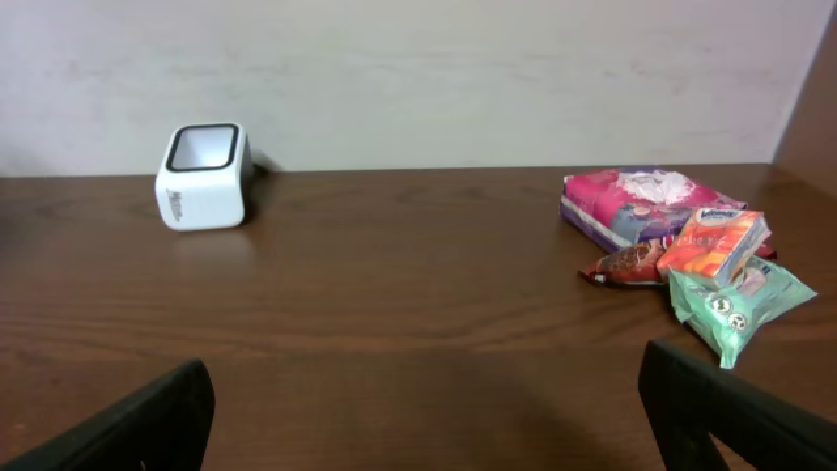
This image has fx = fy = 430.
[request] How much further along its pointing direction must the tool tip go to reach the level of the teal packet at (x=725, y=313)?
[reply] 185 mm
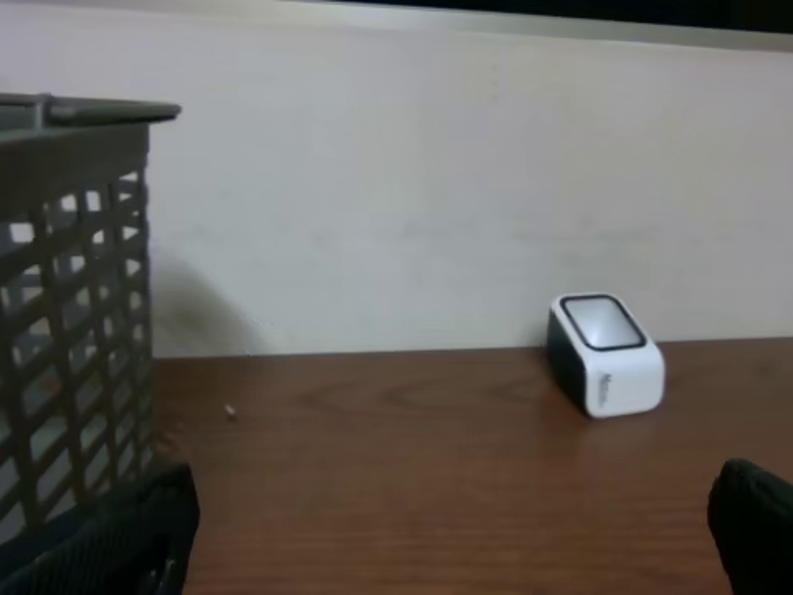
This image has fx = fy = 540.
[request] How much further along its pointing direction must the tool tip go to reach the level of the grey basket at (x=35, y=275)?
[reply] 139 mm
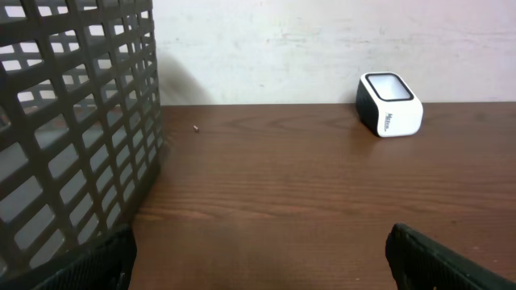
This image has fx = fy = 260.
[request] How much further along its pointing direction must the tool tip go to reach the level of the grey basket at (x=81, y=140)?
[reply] 97 mm
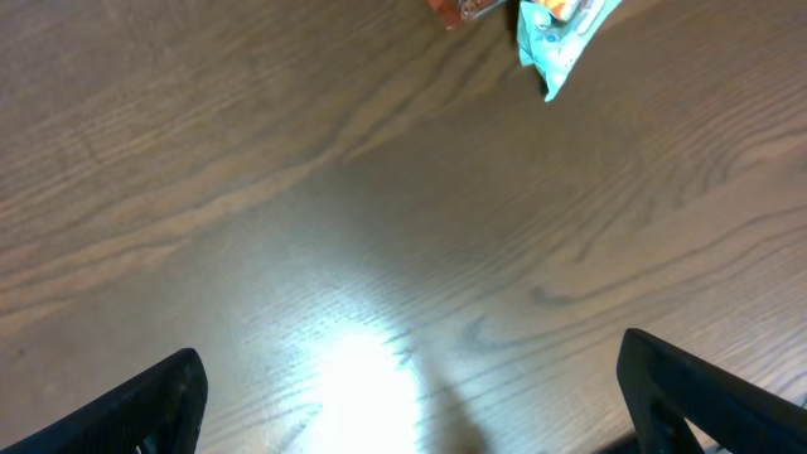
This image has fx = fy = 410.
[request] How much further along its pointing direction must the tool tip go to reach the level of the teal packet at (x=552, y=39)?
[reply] 263 mm
